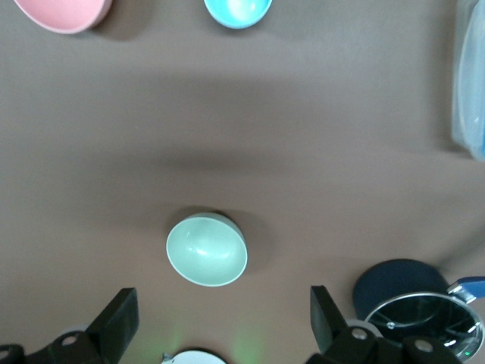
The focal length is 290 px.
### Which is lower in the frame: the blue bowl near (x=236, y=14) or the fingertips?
the fingertips

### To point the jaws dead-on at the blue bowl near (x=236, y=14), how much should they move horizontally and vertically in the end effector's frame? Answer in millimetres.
right 3 mm, up 249 mm

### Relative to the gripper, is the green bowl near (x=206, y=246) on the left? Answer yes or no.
yes

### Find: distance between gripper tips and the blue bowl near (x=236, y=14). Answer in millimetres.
around 345 mm

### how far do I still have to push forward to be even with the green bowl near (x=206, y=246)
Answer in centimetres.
around 35.2 cm

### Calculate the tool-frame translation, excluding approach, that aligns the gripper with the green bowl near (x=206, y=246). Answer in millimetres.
left 53 mm, down 94 mm

